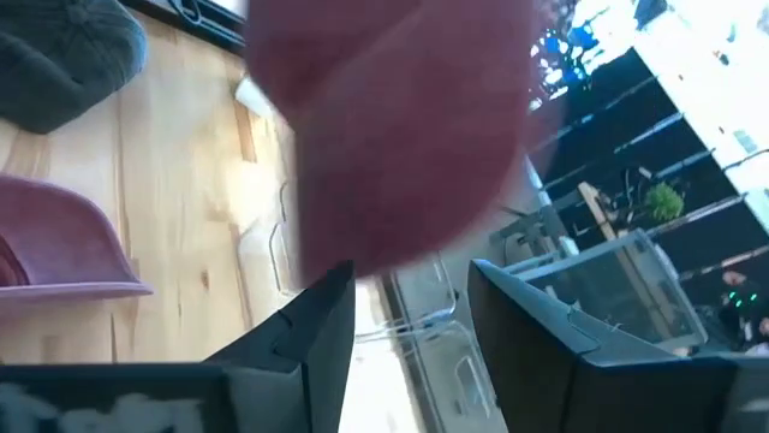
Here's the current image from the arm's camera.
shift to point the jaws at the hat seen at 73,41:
Left by 29 centimeters, then up by 8 centimeters.
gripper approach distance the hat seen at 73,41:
28 centimeters.
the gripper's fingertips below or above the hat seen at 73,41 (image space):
Below.
